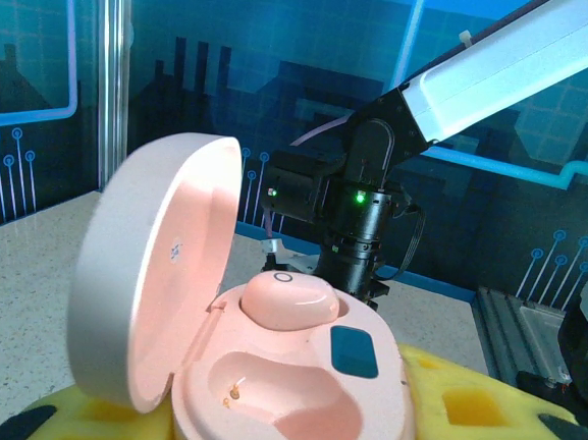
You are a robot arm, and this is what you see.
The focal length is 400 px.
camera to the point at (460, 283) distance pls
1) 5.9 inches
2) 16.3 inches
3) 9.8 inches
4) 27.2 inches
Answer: 4
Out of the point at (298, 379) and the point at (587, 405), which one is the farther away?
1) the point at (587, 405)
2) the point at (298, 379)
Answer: 1
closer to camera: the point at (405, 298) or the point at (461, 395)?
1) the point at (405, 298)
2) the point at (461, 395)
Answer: 2
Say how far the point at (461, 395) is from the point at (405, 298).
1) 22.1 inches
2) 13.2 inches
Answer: 1
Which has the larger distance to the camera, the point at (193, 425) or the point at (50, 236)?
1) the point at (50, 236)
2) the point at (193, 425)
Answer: 1
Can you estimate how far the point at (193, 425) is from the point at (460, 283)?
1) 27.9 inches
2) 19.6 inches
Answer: 1
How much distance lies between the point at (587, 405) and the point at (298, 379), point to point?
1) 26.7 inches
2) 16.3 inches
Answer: 2
